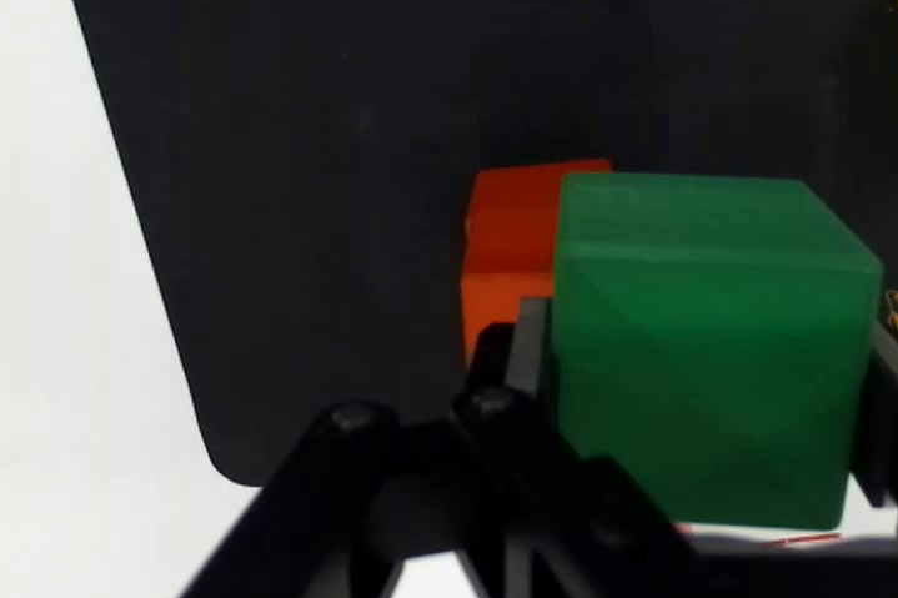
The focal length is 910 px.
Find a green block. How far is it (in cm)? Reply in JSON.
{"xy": [715, 301], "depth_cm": 14.7}
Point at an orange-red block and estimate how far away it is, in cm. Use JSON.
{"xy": [510, 229], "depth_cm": 27.7}
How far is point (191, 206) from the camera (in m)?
0.357
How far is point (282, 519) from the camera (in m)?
0.105
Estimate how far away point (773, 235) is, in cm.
15.5
